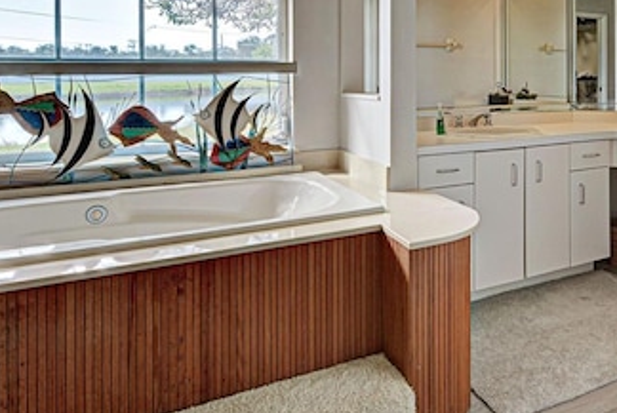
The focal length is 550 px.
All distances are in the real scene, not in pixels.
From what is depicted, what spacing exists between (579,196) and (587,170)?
16cm

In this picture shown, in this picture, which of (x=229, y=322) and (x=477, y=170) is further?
(x=477, y=170)

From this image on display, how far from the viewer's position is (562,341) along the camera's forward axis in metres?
2.34

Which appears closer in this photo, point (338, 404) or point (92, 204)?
point (338, 404)

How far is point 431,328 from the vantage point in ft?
5.90

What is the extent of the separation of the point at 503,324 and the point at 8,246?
211 cm

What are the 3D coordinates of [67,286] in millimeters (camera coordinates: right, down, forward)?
(-620, 198, 1688)

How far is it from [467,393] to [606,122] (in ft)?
7.82

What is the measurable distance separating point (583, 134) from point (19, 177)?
108 inches

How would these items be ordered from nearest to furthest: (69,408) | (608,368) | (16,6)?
(69,408)
(608,368)
(16,6)

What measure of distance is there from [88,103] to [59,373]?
1355mm

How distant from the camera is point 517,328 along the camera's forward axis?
2513 mm

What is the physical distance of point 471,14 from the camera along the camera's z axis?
326 cm

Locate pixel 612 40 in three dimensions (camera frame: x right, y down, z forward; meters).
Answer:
(2.03, -1.10, 3.27)

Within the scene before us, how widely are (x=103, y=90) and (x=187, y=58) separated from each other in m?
0.39

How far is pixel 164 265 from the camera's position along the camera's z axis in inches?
68.9

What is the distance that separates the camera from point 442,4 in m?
3.20

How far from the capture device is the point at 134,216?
2.64m

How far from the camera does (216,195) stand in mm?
2743

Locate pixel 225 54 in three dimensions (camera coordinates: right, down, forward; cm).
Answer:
(-40, -77, 282)

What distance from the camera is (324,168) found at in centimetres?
305

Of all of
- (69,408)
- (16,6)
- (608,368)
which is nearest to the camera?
(69,408)

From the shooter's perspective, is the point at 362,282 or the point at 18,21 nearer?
the point at 362,282
